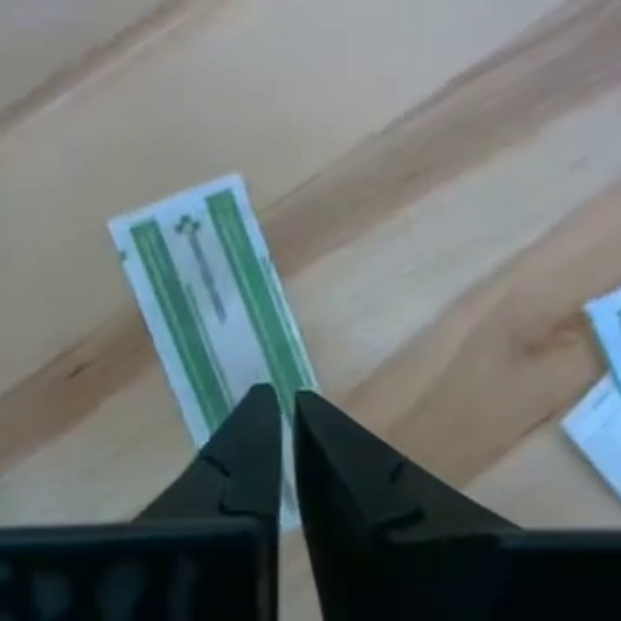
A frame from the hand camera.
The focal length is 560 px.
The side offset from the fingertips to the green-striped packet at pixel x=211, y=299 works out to 2cm to the left.
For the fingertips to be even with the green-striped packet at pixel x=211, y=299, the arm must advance 4cm.
